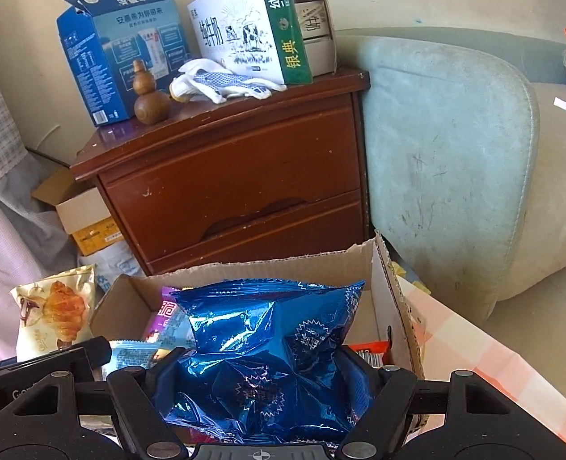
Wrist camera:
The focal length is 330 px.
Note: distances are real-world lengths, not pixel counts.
The segment joining the spot at pixel x=360, y=390 and the spot at pixel x=297, y=262 has a length of 235 mm.
The vector from the spot at pixel x=264, y=124 to the spot at pixel x=56, y=161 has a length of 640 mm.
The direct distance between the spot at pixel x=278, y=120 and the spot at pixel x=43, y=410 works out to 492 mm.
The range from the camera to the spot at pixel x=278, y=120 is 498 mm.
Seen from the camera, the spot at pixel x=517, y=158 lies at a depth of 283 mm.
The spot at pixel x=360, y=390 sits 95 mm from the camera.
